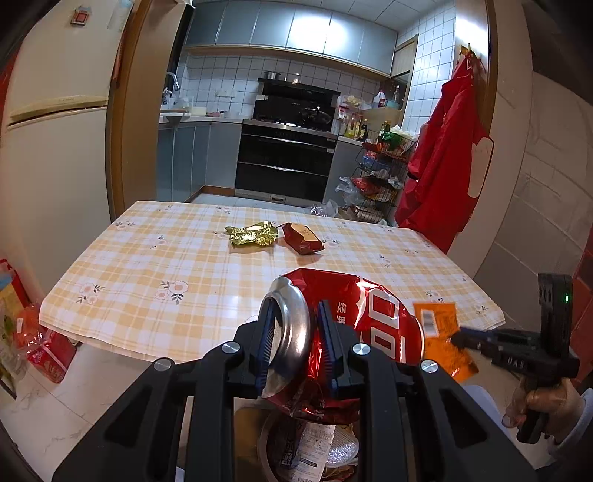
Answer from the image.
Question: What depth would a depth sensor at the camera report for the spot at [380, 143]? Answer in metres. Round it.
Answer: 1.5

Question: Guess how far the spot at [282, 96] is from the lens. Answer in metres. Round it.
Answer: 2.1

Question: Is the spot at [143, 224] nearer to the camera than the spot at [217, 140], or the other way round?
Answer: spot at [143, 224]

